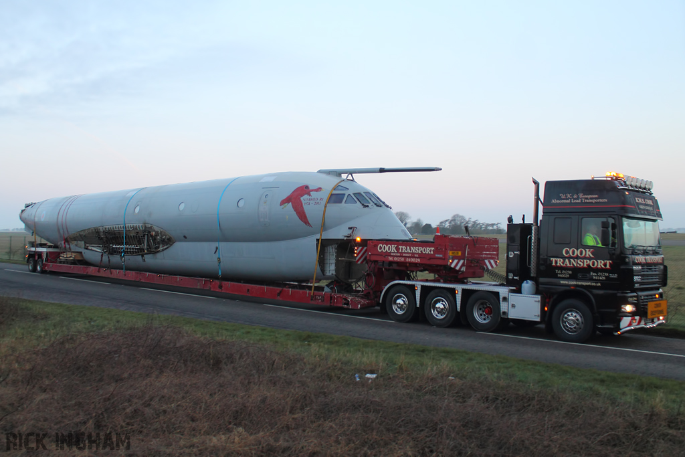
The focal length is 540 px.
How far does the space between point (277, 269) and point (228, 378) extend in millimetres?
10057

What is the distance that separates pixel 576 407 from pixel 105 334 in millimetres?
7201

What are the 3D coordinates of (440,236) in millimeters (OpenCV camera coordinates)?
(2458, 201, 13461)

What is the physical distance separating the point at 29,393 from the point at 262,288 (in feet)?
35.2

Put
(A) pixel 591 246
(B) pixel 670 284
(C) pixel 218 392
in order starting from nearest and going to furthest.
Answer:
(C) pixel 218 392 < (A) pixel 591 246 < (B) pixel 670 284

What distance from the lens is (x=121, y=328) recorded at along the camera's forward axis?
31.9ft

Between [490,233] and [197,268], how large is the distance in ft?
34.4

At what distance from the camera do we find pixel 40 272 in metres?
26.6

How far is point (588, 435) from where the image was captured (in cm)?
525

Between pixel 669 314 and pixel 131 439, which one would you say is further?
pixel 669 314

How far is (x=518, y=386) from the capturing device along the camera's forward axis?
6.93 m

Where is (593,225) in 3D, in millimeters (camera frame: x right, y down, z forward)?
(5379, -57, 11523)

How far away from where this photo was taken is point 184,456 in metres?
4.70

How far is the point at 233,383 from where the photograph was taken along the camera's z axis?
672cm

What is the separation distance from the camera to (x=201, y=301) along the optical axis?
17625 mm

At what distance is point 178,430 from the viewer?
534cm

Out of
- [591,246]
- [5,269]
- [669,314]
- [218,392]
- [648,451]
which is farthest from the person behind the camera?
[5,269]

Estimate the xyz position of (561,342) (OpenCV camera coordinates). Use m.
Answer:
(4.74, 2.47, 11.60)

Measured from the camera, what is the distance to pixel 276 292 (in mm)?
16594

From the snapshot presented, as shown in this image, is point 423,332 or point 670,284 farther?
point 670,284

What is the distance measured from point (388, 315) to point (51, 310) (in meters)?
9.09

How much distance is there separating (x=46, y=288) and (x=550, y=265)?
708 inches

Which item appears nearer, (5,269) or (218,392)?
(218,392)
